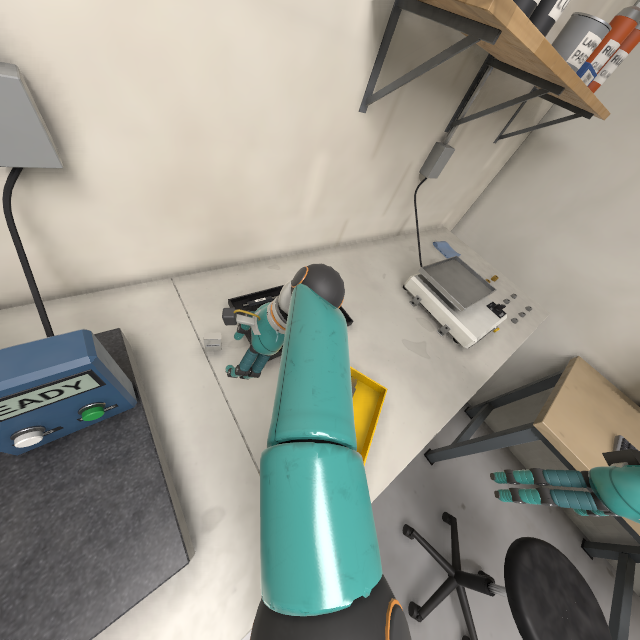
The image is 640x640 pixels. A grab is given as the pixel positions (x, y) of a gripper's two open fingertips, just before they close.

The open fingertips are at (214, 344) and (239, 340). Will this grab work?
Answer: No

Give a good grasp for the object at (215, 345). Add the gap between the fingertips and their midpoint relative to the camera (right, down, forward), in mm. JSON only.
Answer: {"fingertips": [[197, 342], [228, 344]], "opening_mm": 66, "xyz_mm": [-244, 54, 547]}

